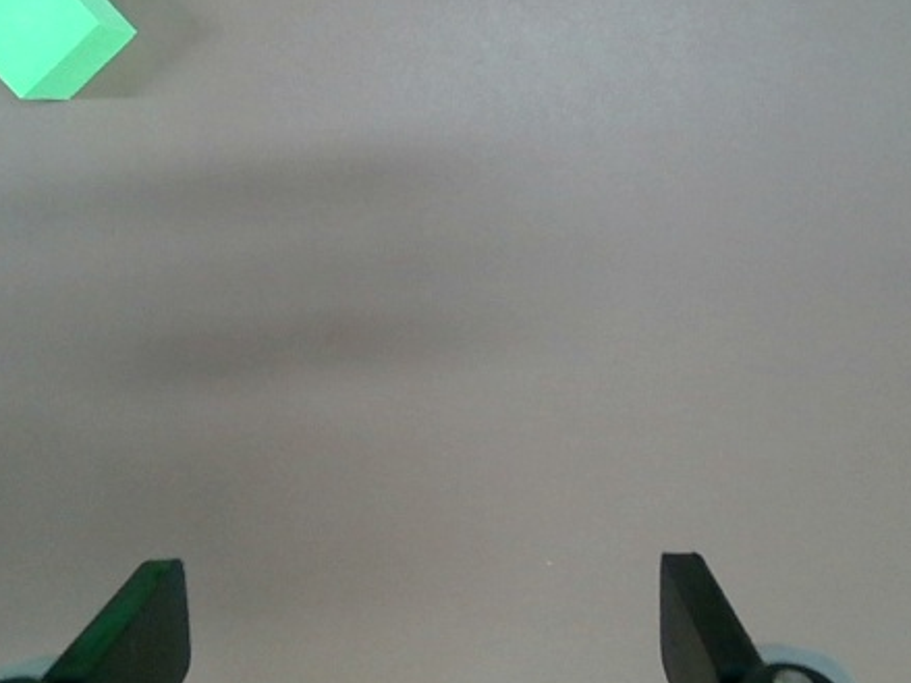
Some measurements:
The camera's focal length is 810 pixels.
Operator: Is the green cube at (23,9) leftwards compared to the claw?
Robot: yes
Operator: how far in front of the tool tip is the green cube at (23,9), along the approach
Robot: 10.8 inches
